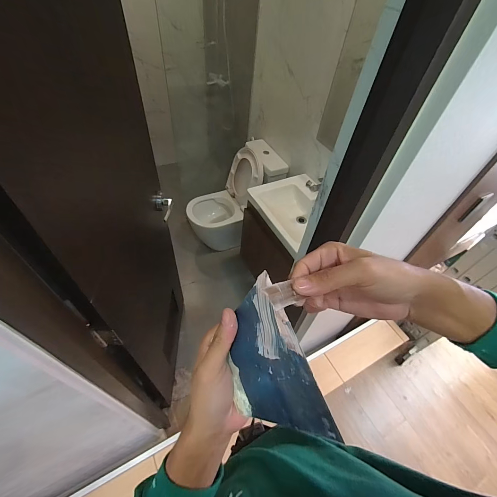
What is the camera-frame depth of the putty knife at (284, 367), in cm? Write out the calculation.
Edges: (262, 271), (332, 440)
Actual size across the line of sight ≈ 17.1 cm
Size in the image = √((332 - 262)² + (440 - 271)²) = 183 px
Focal length ≈ 270 px
Distance = focal length × actual size / size in the image = 270 × 17.1 / 183 = 25.2 cm
